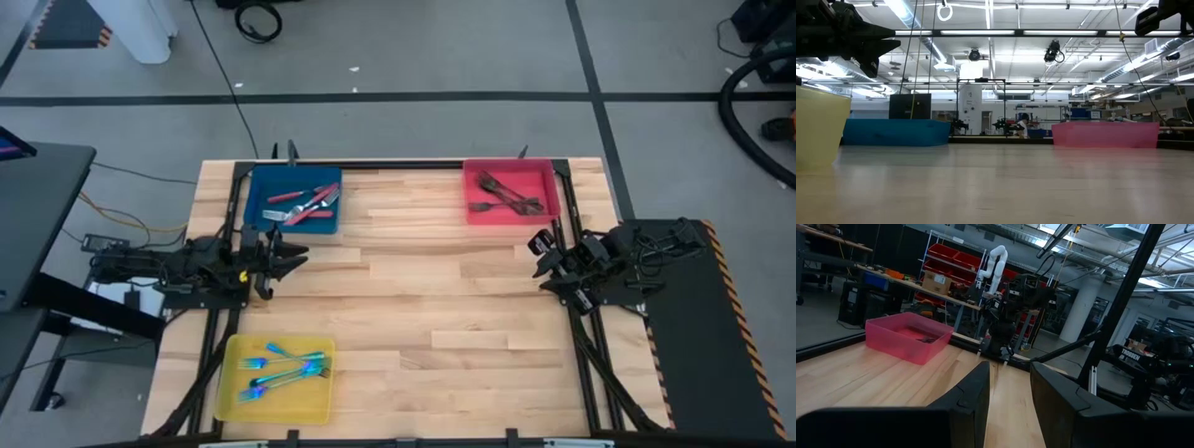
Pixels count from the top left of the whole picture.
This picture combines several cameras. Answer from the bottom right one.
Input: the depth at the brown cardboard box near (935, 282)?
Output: Roughly 267.7 cm from the viewpoint.
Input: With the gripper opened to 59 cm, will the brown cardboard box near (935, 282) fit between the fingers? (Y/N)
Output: Y.
